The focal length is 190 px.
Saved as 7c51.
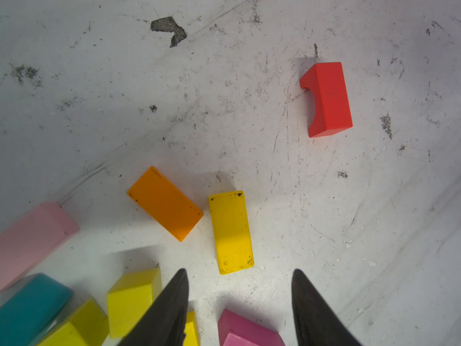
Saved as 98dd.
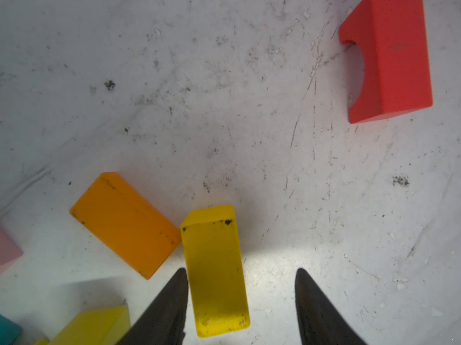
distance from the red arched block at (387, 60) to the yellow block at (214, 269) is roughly 13.7 cm
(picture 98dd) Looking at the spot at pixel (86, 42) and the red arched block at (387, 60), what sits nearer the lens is the red arched block at (387, 60).
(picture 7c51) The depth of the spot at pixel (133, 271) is 17.1 cm.
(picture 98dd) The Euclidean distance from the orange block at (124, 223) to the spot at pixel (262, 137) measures 9.5 cm.
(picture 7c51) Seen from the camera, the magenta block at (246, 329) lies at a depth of 16.7 cm.
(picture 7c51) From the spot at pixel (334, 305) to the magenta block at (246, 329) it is 10.0 cm.
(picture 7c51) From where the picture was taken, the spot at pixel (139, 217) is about 17.4 cm away.
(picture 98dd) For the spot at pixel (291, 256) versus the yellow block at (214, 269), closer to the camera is the yellow block at (214, 269).
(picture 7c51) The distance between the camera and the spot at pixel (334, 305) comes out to 19.7 cm.
